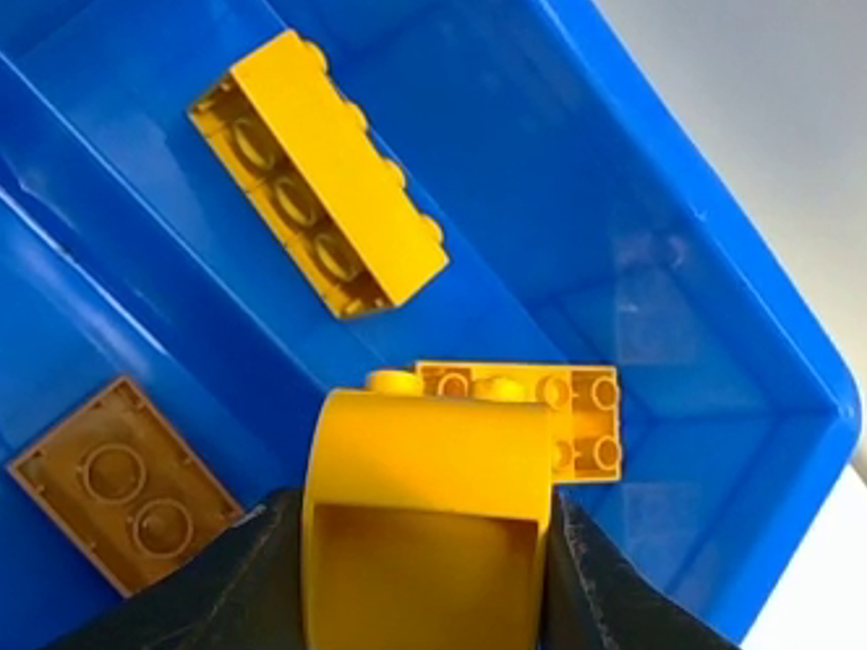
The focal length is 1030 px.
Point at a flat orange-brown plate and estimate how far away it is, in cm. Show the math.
Pixel: (129, 499)
Endpoints: (69, 538), (183, 439)
Size in the image = √((183 - 69)² + (538 - 439)²) = 151 px
Physical size ≈ 3.2 cm
Depth = focal length × physical size / size in the image = 1030 × 3.2 / 151 = 21.8 cm
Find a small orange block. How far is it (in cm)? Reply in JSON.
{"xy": [528, 413], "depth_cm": 14.2}
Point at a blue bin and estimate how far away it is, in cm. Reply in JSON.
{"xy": [677, 163], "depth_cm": 22.0}
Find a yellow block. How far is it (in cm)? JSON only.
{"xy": [426, 518], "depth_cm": 13.6}
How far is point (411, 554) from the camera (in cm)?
13.7
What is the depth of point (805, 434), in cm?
24.2
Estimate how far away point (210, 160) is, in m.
0.248
